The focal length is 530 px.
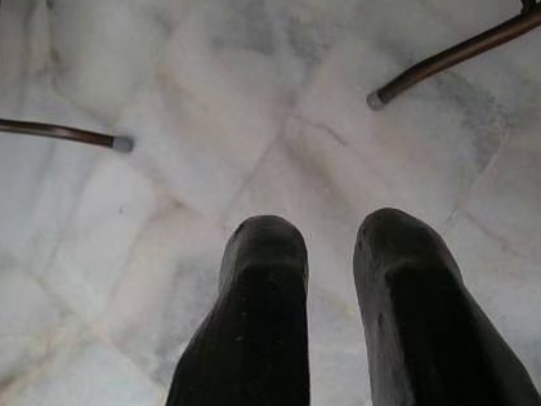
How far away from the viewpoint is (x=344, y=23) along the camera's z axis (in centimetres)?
76.2

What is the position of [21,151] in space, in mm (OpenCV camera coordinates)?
(-447, -92, 956)

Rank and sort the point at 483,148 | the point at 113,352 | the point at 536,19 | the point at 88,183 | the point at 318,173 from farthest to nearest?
the point at 88,183 → the point at 113,352 → the point at 318,173 → the point at 483,148 → the point at 536,19

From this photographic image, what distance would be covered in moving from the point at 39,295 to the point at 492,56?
78.8cm

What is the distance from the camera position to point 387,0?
743 millimetres

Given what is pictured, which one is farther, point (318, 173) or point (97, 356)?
point (97, 356)

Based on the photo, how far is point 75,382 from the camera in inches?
32.53

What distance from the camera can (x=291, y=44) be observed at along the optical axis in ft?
2.59

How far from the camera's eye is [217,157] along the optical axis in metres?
0.80

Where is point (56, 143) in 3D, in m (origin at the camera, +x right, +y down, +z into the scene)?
(-0.374, -0.103, 0.927)

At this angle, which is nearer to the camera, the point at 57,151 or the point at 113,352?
the point at 113,352

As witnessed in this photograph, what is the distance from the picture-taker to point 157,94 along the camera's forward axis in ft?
2.83

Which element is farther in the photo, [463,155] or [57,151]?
[57,151]

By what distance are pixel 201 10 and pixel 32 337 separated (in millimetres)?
605

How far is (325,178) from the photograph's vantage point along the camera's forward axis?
0.72 metres

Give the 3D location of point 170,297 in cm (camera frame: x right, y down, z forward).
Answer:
(-14.9, 14.1, 78.4)

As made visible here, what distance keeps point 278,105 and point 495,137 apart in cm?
30.7

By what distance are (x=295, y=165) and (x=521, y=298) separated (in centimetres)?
34.1

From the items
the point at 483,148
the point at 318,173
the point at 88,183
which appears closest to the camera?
the point at 483,148

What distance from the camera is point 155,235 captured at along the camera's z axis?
32.09 inches

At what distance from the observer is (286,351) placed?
63mm

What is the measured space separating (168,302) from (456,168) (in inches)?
17.87

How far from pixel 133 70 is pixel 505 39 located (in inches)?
23.51
